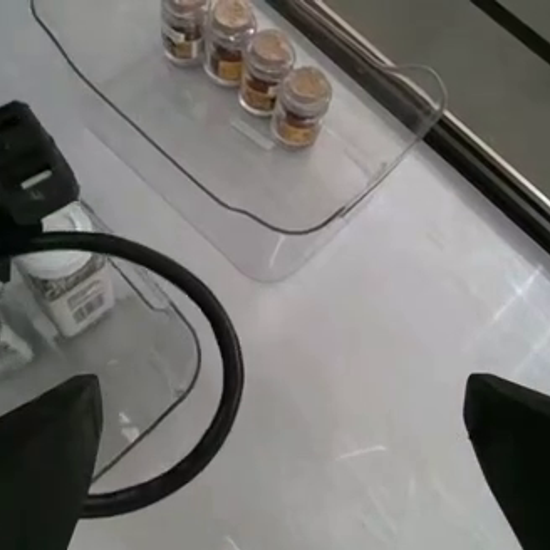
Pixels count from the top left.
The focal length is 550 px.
Q: If you read the image row by row starting at the bottom edge, which of the small spice jar at <304, 98> or the white-lidded jar at <69, 275> comes up first?
A: the white-lidded jar
Q: In a horizontally flipped copy of this photo, which side of the white-lidded jar at <69, 275> would the cork-topped jar at <222, 39> be on: left or right?
A: left
Q: Of the two sideways gaps around the white-lidded jar at <69, 275>, is the gap to the left border the larger one?
A: no
